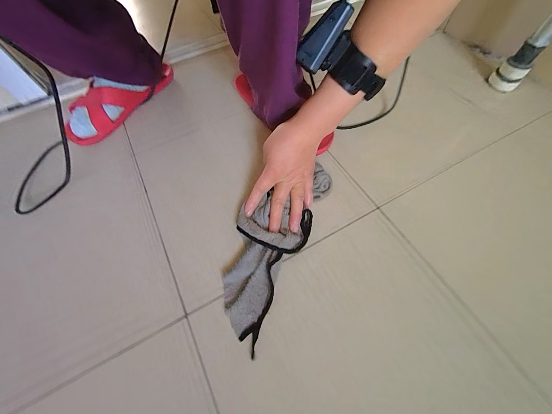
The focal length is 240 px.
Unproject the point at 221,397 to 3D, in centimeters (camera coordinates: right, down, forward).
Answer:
(-5.8, 20.3, 25.3)

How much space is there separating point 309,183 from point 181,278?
22.0 cm

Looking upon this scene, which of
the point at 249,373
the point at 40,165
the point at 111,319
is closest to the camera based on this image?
the point at 249,373

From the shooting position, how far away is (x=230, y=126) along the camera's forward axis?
446 mm

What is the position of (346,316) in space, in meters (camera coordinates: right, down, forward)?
(0.086, 0.133, 0.288)

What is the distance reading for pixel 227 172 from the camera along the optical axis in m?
0.396

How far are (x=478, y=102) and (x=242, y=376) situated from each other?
2.041ft

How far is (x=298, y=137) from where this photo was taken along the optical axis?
30.2 centimetres

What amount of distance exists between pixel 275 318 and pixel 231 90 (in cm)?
45.8

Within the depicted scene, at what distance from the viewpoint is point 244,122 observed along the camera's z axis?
451 millimetres

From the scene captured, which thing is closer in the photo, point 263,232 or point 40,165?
point 263,232

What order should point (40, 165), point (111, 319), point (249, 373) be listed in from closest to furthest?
point (249, 373), point (111, 319), point (40, 165)

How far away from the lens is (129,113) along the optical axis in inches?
18.91

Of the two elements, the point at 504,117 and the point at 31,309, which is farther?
the point at 504,117

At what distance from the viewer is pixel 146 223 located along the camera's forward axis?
358 millimetres

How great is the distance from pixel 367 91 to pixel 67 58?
0.380 m

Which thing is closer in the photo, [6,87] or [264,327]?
[264,327]

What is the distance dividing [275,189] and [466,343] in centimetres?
29.8

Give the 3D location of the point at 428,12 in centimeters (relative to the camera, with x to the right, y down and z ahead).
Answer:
(13.4, -17.1, 20.8)

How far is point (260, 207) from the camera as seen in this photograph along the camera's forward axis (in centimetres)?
34.0

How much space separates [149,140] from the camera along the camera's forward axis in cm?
44.2

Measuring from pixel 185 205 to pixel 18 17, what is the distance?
273 mm

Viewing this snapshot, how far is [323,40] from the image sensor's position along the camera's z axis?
25.2 cm
